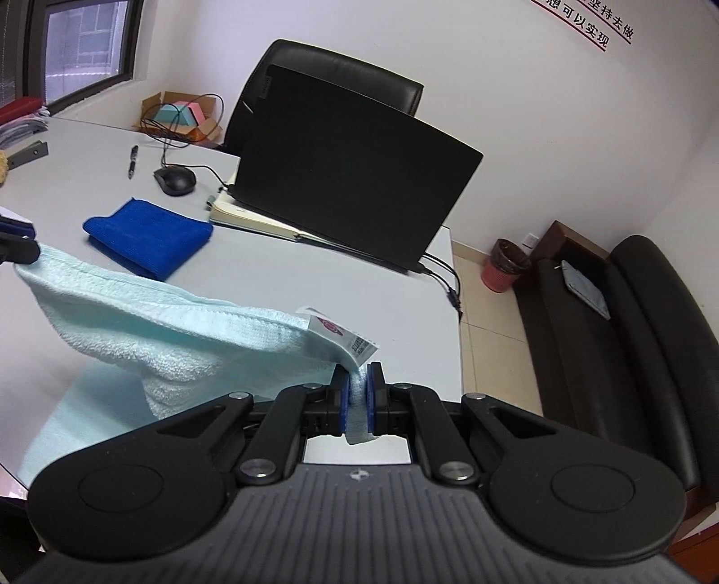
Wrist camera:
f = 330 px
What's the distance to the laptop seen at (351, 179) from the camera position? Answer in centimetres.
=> About 44.4 centimetres.
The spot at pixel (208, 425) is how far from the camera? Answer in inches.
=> Its depth is about 2.9 inches.
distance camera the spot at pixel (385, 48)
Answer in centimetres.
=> Roughly 130.4 centimetres.
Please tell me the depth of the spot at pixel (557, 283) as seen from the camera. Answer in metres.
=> Looks like 1.583 metres.
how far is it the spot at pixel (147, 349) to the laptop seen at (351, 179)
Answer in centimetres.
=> approx 37.2 centimetres
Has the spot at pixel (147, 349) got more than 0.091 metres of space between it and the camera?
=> Yes.
